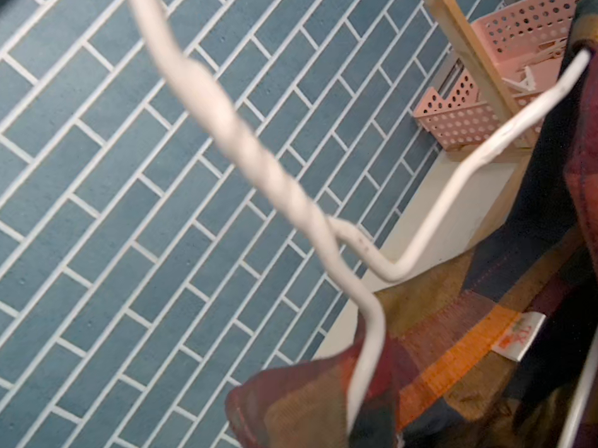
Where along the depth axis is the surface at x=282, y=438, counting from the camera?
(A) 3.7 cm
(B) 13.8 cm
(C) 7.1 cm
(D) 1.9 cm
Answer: C
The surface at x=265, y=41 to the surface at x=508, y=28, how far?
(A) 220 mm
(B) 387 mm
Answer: B
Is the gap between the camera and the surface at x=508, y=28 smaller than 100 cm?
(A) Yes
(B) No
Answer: A
